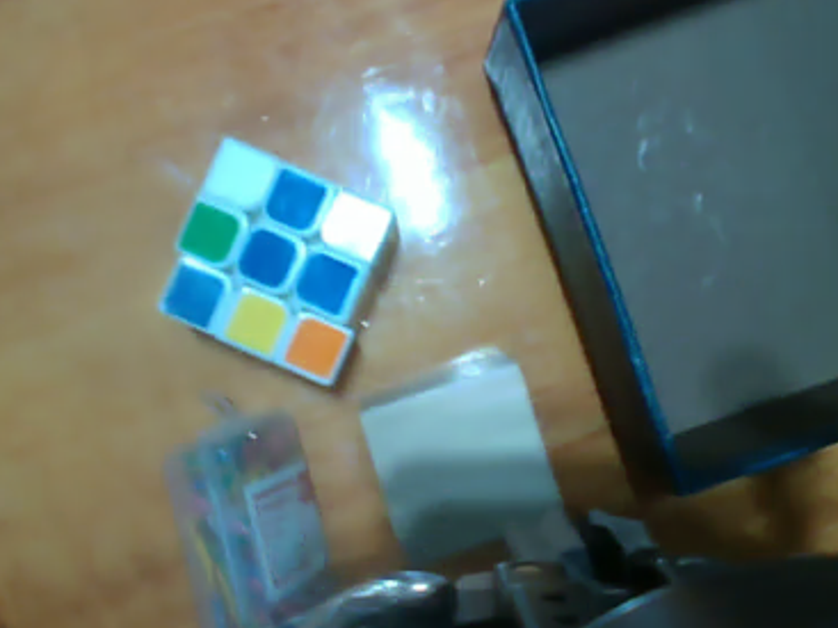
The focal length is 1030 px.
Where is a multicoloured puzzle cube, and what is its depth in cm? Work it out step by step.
Pixel: (284, 245)
Endpoints: (185, 221), (367, 302)
Apparent size = sqrt((367 - 185)**2 + (302 - 221)**2) = 199 px
Real size ~ 5.7 cm
Distance = focal length * real size / apparent size = 1030 * 5.7 / 199 = 29.5 cm
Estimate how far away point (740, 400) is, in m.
0.351
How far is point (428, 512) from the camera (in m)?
0.305
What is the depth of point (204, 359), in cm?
35.3
